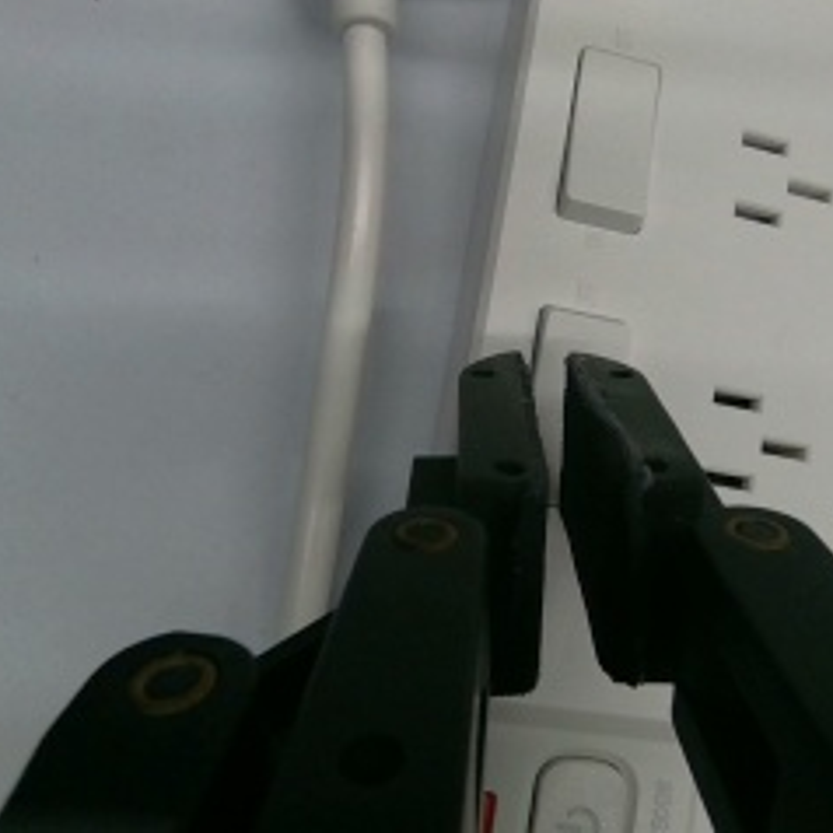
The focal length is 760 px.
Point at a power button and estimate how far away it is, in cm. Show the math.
Position in the image: (582, 789)
Opposite edges: (537, 794), (631, 794)
Size in the image = 631 − 537 = 94 px
Physical size ≈ 1.3 cm
Depth = focal length × physical size / size in the image = 760 × 1.3 / 94 = 10.5 cm
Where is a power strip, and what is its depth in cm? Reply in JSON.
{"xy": [726, 225], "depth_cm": 12.2}
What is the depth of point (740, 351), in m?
0.120
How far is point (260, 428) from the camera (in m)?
0.129
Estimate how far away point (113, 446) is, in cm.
12.4
